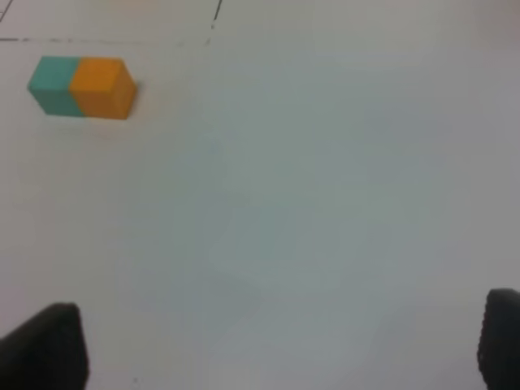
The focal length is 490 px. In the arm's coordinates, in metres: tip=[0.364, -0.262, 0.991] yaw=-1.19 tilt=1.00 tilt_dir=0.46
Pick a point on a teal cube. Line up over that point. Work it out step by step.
Teal cube: at (54, 84)
Spot straight below the gripper: below the image
Error right in the image ≈ -0.193 m
Error up in the image ≈ 0.280 m
Image right, in the arm's axes = (cos(yaw), sin(yaw)) = (cos(-1.19), sin(-1.19)) = (0.372, -0.928)
Image up, in the arm's axes = (-sin(yaw), cos(yaw)) = (0.928, 0.372)
Move = error right × image right + error up × image up = -0.193 × (0.372, -0.928) + 0.280 × (0.928, 0.372) = (0.188, 0.283) m
Target = tip + move = (0.364, -0.262) + (0.188, 0.283) = (0.552, 0.021) m
Distance to move = √(0.188² + 0.283²) = 0.340 m
Already lined up (within 0.02 m)? 0.340 ≥ 0.02, so no
